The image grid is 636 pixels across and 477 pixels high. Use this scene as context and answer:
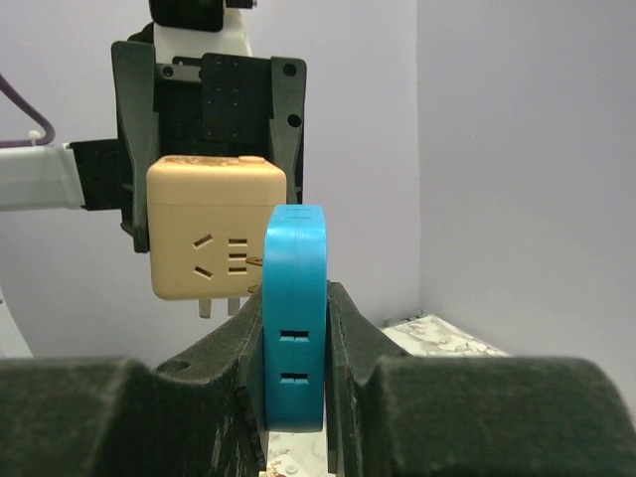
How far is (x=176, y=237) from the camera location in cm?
15.4

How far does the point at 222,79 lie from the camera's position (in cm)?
22.7

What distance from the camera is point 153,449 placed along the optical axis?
1.48 inches

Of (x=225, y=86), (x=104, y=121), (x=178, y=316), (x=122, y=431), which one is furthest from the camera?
(x=178, y=316)

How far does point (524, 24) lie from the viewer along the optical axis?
0.651 meters

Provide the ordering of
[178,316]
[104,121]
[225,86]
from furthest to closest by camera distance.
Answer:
[178,316], [104,121], [225,86]

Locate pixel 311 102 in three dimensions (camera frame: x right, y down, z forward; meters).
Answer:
(-0.020, -0.284, 0.799)

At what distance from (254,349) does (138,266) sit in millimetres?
717

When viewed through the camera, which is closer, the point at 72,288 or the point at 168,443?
the point at 168,443

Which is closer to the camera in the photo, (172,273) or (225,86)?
(172,273)

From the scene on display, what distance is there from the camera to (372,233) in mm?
932

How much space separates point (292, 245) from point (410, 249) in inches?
36.56

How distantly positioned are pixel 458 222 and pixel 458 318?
0.768 ft

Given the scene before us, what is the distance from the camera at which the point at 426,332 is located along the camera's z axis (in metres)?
0.901

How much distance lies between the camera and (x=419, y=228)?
0.989 meters

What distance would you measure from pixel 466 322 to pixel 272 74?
2.711 feet

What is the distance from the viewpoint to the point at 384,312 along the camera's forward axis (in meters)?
1.000

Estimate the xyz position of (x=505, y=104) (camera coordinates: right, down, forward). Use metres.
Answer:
(0.340, -0.252, 0.713)

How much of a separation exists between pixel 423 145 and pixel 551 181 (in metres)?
0.326

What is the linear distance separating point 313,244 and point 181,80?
0.584 ft

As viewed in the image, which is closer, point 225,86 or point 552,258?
point 225,86

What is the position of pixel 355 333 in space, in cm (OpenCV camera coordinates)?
(0.8, 2.1, 9.0)

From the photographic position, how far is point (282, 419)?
0.338 feet
